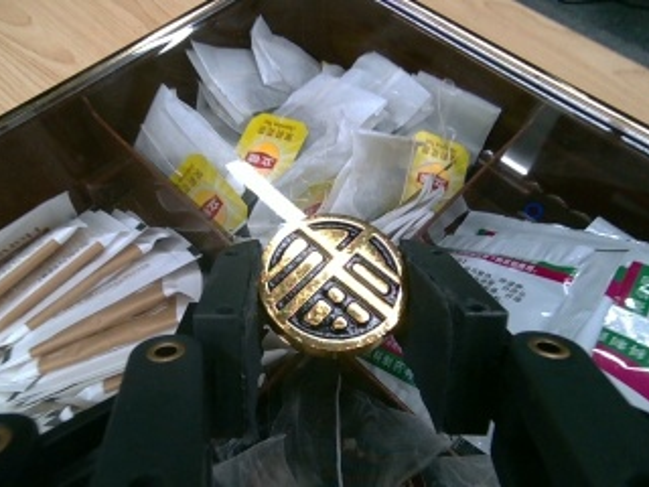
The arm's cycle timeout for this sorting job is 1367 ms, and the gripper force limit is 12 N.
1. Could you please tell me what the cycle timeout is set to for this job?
The cycle timeout is set to 1367 ms.
2. How far away from the viewer does the round black-and-gold knob near (x=331, y=283) sit? Measure in cm. A rough figure will do. Return JSON.
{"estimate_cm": 9}
3. At what distance from the camera does pixel (x=424, y=358) appear? Measure in cm. A rough figure will do. Return JSON.
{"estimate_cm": 9}
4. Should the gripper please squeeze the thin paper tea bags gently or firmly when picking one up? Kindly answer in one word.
Gently
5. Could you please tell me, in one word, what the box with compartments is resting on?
Table
6. Pixel (x=445, y=29) is how far from the camera? Measure in cm. A rough figure will do. Return JSON.
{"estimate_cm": 19}
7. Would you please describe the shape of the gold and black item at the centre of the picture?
It is round, with a raised pattern on its face.
8. What depth does the camera see pixel (x=293, y=404) at? Measure in cm. A rough figure will do. Return JSON.
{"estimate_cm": 12}
